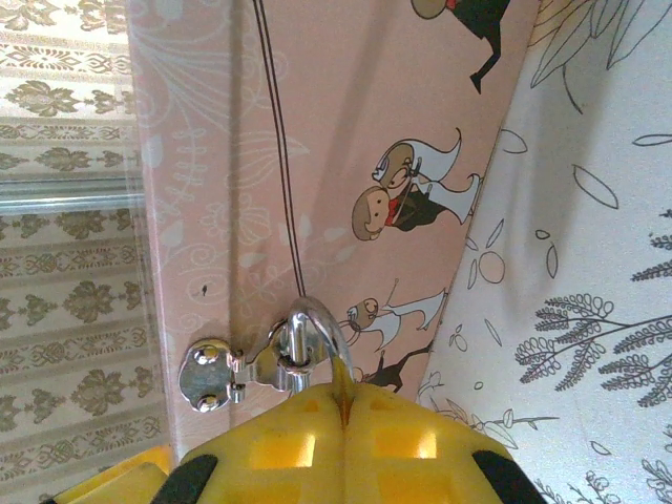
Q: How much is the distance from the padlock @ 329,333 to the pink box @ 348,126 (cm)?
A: ~4.5 centimetres
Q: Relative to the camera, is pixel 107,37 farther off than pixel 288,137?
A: yes
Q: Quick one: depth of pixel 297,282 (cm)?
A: ~9.5 centimetres
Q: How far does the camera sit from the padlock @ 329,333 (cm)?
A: ~9.3 centimetres
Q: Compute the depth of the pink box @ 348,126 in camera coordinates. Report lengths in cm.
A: ~8.1 centimetres
